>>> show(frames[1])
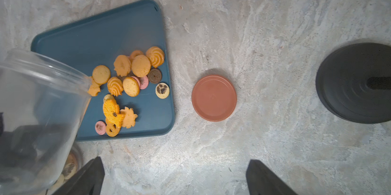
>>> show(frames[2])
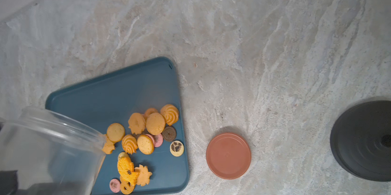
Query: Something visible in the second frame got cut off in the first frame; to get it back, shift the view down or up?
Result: up
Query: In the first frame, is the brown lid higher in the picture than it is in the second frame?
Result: yes
